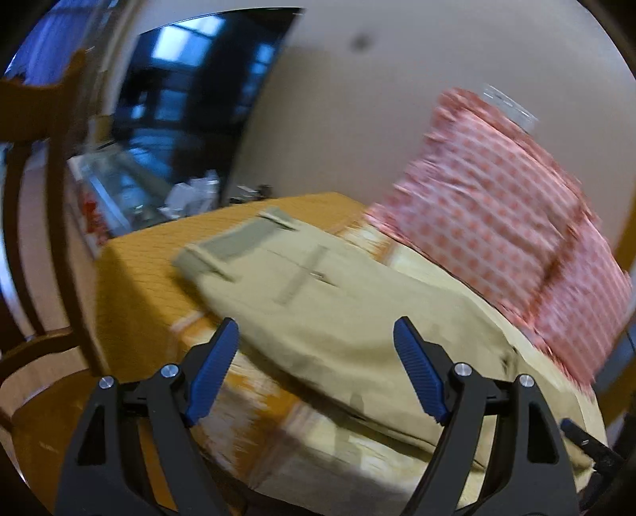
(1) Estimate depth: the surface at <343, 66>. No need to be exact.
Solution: 59 cm.
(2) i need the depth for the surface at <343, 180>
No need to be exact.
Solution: 69 cm.
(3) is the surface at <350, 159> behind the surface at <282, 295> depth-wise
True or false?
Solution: True.
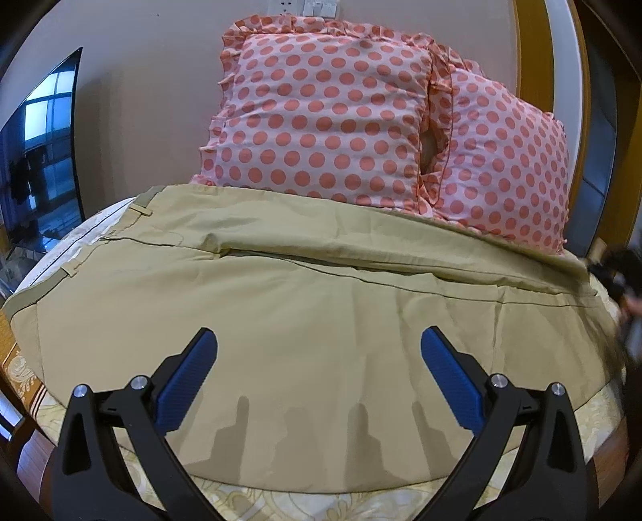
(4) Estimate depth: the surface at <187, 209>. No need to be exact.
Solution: 35 cm.
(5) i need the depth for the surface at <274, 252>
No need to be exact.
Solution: 27 cm.
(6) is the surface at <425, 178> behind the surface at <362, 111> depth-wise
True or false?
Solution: True.
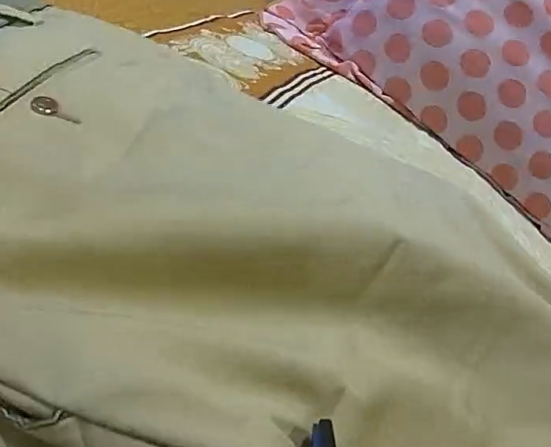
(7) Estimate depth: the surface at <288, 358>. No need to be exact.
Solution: 13 cm.
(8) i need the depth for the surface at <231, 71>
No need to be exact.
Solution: 34 cm.
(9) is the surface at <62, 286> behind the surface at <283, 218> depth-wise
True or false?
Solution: False.
